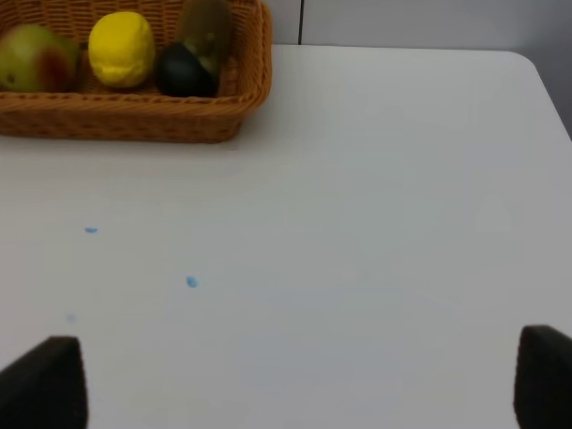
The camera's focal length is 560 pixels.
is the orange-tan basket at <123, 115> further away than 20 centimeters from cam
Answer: Yes
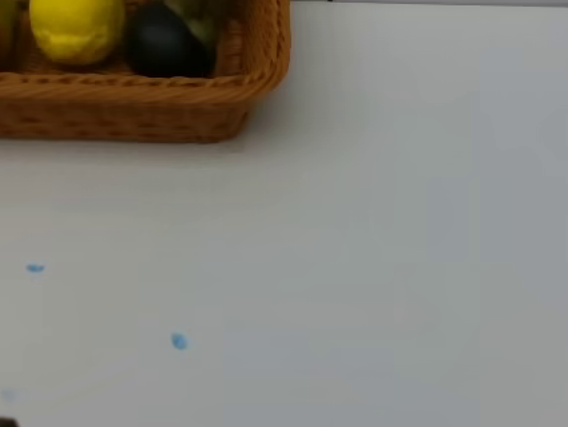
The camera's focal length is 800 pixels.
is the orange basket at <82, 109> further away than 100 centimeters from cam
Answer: No
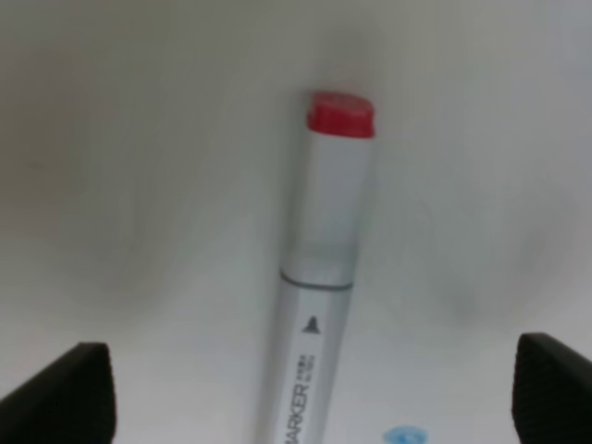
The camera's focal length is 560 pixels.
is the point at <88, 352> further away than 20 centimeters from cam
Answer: No
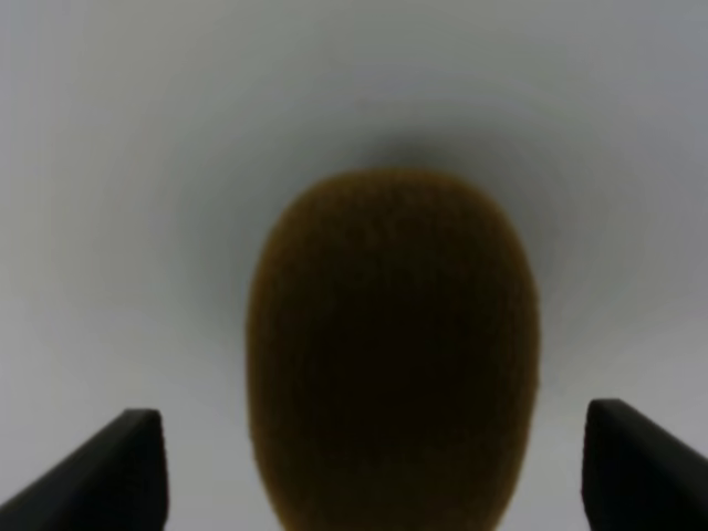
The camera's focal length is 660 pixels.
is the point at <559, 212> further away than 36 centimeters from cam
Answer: No
